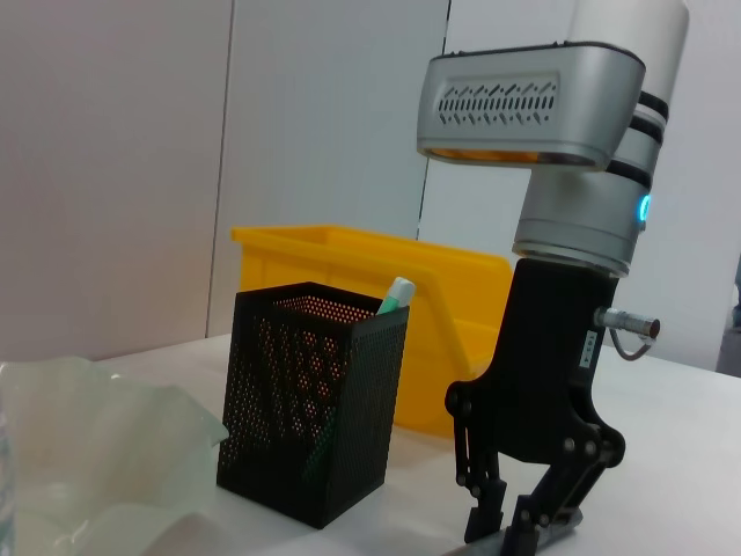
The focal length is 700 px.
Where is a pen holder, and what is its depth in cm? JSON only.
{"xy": [314, 400], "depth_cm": 35.9}
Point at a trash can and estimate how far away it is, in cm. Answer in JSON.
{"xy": [349, 272], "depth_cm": 51.3}
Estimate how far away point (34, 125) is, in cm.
49.7
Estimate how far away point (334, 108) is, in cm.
78.0
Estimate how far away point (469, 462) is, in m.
0.356
